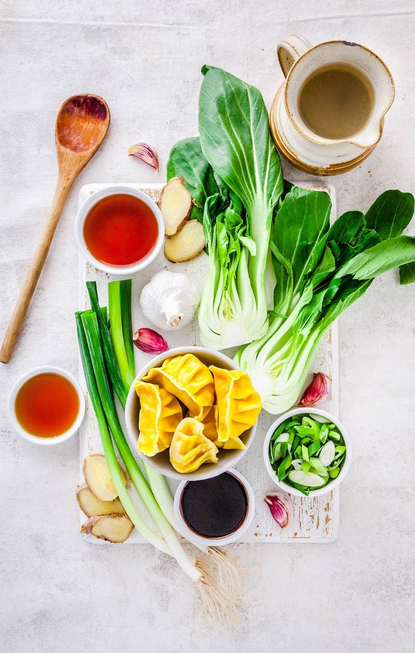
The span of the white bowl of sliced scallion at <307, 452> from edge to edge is 3.6 inches.
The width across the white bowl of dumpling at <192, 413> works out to 4.5 inches.
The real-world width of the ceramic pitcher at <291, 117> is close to 5.1 inches.
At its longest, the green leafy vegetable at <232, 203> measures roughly 11.0 inches.
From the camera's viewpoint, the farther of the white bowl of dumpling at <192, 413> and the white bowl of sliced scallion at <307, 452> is the white bowl of sliced scallion.
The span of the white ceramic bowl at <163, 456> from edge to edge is 4.6 inches.
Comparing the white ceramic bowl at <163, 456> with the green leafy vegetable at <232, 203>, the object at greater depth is the green leafy vegetable.
